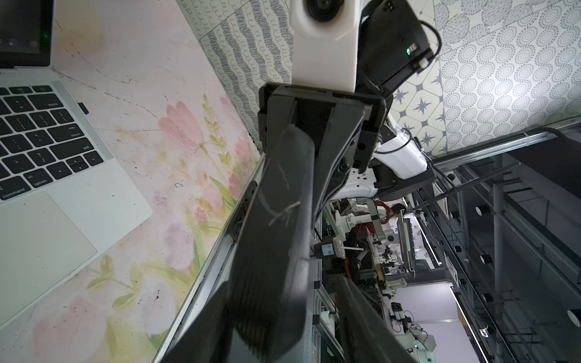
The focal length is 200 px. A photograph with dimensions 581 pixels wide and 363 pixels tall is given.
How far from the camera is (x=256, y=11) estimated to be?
60.1 cm

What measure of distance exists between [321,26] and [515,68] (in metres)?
0.80

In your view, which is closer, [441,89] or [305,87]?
[305,87]

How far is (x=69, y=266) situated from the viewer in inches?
8.80

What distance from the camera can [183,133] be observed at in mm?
442

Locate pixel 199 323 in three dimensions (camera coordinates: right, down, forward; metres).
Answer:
(-0.030, 0.047, 0.070)

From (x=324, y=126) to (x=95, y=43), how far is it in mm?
410

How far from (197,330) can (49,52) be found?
36.7 centimetres

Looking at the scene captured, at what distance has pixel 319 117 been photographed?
15.5 cm

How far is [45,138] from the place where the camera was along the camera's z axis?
23.6 cm

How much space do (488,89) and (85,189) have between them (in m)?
0.95

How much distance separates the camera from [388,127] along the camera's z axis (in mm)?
315

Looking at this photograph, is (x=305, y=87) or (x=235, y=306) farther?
(x=305, y=87)

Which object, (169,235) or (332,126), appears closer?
(332,126)

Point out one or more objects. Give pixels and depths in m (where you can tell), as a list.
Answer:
- keyboard (38, 138)
- laptop (103, 195): 0.270 m
- wireless mouse receiver (83, 108): 0.278 m

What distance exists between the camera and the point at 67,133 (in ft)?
0.83

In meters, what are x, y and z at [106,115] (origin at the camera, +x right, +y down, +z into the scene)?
(-0.274, -0.088, 0.311)

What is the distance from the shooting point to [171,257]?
13.30 inches
